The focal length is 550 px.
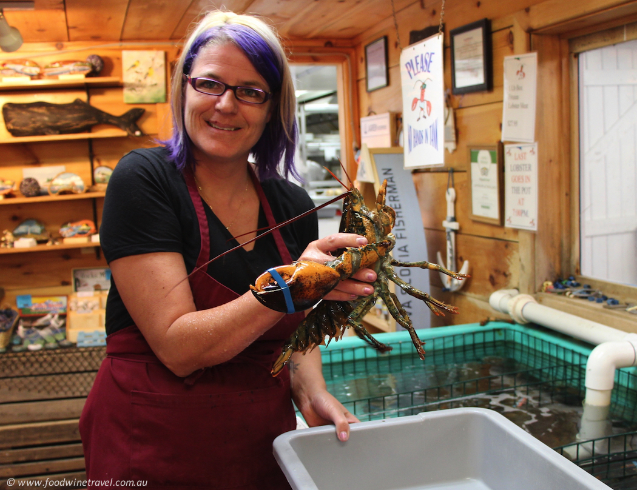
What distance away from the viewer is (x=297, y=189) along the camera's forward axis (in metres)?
1.41

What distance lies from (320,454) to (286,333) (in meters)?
0.28

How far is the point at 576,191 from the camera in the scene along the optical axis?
93.4 inches

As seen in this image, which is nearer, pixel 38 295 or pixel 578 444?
pixel 578 444

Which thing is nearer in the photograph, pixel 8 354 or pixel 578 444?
pixel 578 444

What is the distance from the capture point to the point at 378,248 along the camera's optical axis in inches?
39.9

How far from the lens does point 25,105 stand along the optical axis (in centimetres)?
336

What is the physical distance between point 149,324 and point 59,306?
282 cm

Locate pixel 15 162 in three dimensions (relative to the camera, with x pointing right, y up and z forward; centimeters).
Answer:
(-192, 52, 348)

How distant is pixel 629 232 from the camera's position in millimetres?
2217

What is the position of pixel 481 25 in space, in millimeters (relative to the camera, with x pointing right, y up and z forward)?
(751, 1011, 2529)

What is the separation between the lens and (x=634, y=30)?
1985mm

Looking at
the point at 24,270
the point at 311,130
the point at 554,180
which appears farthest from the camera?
the point at 311,130

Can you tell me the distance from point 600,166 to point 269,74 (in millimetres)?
1715

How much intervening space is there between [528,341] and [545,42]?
1245 mm

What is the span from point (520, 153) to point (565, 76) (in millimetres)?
363

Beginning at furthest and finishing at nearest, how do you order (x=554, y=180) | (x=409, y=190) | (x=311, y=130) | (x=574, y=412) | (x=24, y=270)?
(x=311, y=130), (x=24, y=270), (x=409, y=190), (x=554, y=180), (x=574, y=412)

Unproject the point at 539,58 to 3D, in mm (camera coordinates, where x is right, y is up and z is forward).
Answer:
(916, 775, 2281)

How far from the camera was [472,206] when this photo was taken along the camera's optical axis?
8.96 feet

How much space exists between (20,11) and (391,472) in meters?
2.83

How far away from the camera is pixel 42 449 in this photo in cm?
296

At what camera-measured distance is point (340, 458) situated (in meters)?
1.06
